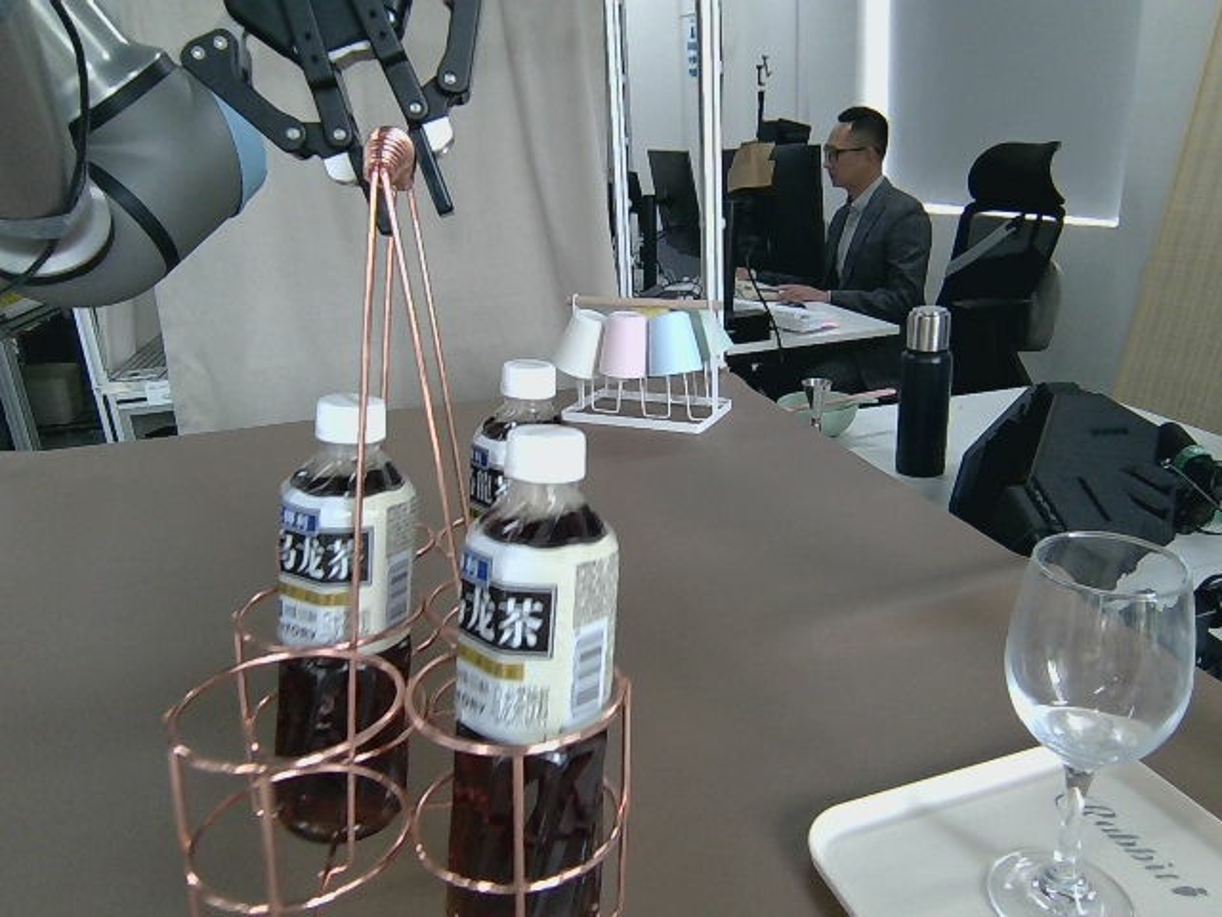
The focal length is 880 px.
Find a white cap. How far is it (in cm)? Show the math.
Position in the image: (545, 453)
Edge pixels: (506, 453), (585, 453)
Size in pixels = 585 - 506 = 79 px
Actual size ≈ 2.8 cm
Distance from the camera = focal length * actual size / size in pixels = 880 * 2.8 / 79 = 31.2 cm
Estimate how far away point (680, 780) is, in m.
0.569
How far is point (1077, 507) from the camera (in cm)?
87.3
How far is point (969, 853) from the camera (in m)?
0.495
